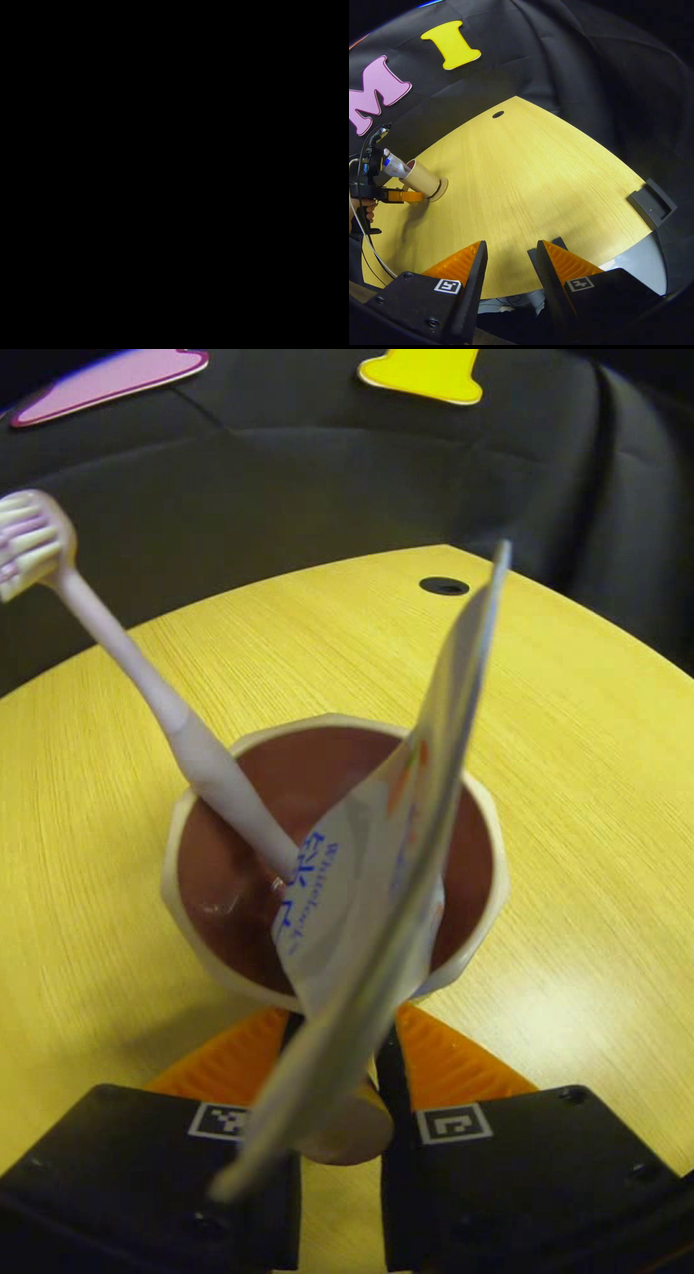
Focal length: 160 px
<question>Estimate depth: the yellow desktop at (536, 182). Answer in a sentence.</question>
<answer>The distance between the camera and the yellow desktop at (536, 182) comes out to 29.1 centimeters.</answer>
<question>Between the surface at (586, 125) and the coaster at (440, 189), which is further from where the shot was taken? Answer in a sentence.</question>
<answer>For the coaster at (440, 189) versus the surface at (586, 125), the deeper object is the surface at (586, 125).</answer>
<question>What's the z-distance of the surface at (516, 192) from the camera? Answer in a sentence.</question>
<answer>The distance from the camera to the surface at (516, 192) is 29.3 centimeters.</answer>
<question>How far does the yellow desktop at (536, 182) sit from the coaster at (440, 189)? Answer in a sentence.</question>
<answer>The direct distance between the coaster at (440, 189) and the yellow desktop at (536, 182) works out to 27.5 centimeters.</answer>
